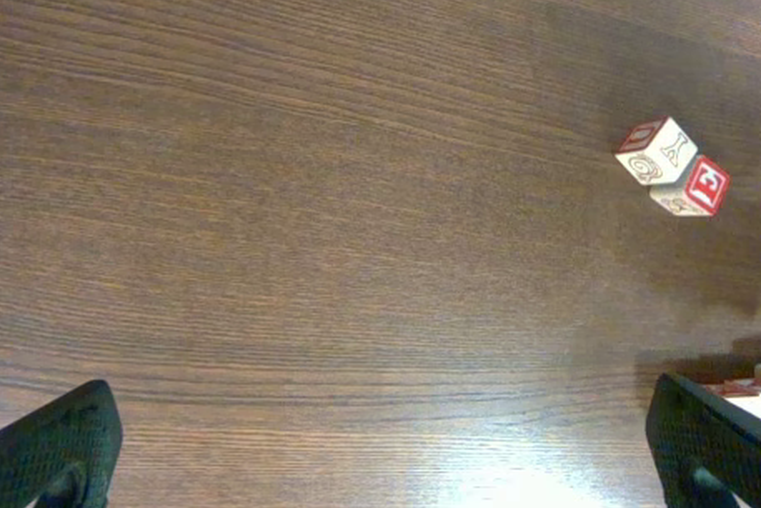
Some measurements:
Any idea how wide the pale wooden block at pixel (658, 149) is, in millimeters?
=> 40 millimeters wide.
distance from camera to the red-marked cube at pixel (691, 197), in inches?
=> About 13.6 inches.
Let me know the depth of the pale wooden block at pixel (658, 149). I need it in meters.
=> 0.336 meters or so.
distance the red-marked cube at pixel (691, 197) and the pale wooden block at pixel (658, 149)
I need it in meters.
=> ~0.040 meters
